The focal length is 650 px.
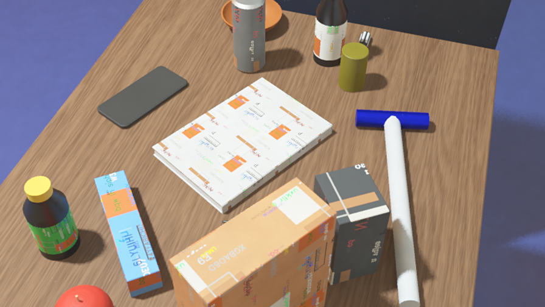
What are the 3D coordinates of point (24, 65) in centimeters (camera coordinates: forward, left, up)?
(249.0, 95.0, 33.7)

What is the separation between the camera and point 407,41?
116.2cm

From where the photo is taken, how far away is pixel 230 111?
1.01m

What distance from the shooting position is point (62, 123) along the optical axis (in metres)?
1.01

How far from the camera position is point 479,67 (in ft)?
3.65

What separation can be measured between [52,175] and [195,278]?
16.69 inches

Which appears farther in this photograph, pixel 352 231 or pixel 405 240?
pixel 405 240

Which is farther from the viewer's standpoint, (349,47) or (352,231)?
(349,47)

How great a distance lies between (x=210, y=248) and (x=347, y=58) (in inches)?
19.54

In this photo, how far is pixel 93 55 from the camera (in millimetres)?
2538

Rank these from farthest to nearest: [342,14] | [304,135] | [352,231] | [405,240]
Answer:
1. [342,14]
2. [304,135]
3. [405,240]
4. [352,231]

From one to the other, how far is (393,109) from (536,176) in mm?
1295

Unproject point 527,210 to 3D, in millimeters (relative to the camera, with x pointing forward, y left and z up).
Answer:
(2040, -801, -178)

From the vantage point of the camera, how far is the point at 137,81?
106.5 cm

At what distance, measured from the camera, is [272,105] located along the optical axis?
1.02 meters

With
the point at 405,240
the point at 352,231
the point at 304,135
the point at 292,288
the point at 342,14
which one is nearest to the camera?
the point at 292,288

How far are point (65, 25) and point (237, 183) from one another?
2.01m

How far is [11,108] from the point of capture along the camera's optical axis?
2.33 metres

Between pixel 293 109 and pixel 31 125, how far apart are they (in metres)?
1.53

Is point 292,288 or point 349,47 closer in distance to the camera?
point 292,288

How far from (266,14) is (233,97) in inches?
9.61

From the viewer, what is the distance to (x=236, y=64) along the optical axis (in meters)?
1.09

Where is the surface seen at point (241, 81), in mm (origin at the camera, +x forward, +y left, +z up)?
(1082, 51, 120)
